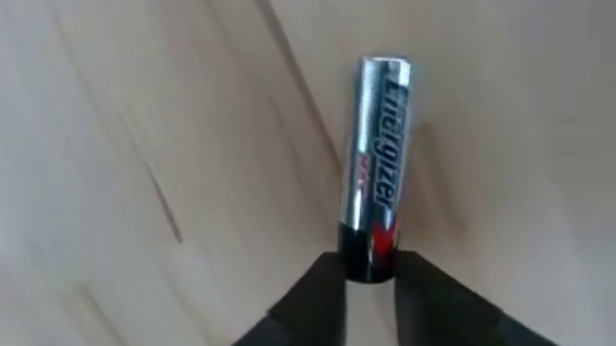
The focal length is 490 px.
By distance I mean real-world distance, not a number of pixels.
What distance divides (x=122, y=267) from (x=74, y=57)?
5.3cm

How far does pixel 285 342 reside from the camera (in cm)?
6.6

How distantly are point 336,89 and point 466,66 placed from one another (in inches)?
1.11

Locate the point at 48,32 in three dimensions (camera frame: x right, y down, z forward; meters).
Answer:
(-0.060, -0.032, 0.114)

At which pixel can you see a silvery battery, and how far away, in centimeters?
[376, 143], 9.9 centimeters

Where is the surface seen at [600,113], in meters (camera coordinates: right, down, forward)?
(0.062, -0.013, 0.103)

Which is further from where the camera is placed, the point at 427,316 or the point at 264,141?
the point at 264,141

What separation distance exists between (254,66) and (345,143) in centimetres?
2.7

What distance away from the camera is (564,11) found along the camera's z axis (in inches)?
3.89

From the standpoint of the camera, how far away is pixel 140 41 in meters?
0.11

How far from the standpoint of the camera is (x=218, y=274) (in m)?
0.12

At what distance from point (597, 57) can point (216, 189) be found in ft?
0.29

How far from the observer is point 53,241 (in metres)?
0.13

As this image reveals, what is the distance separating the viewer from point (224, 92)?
113 mm

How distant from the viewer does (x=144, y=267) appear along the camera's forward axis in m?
0.13

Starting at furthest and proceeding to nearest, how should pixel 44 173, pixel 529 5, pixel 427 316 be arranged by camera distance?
pixel 44 173 > pixel 529 5 > pixel 427 316

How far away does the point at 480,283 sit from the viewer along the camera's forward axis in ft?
0.38

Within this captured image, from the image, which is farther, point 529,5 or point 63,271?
point 63,271
